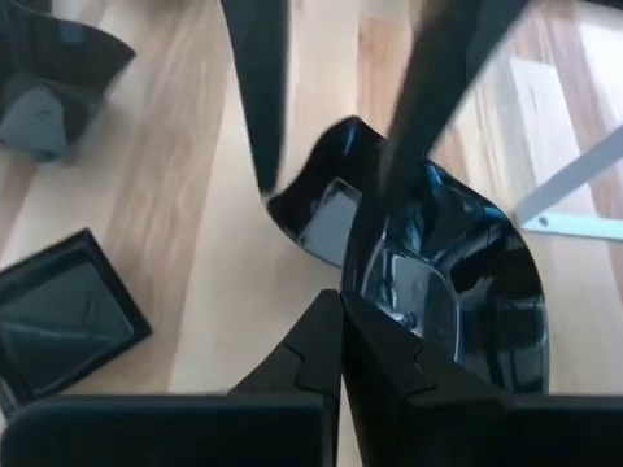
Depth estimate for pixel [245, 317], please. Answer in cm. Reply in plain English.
From the viewpoint of this photo, pixel [245, 317] is 21.2 centimetres away.
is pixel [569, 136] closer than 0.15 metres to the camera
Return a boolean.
false
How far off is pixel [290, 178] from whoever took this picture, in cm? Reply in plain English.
From where the picture was taken, pixel [290, 178] is about 25.5 centimetres away.
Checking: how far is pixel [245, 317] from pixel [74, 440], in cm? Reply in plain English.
From pixel [245, 317] to pixel [74, 440] it is 17.9 centimetres.
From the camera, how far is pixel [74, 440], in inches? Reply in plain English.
The distance from the camera to pixel [74, 440] is 1.4 inches.
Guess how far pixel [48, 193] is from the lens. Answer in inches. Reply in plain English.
From the viewpoint of this photo, pixel [48, 193] is 8.6 inches away.
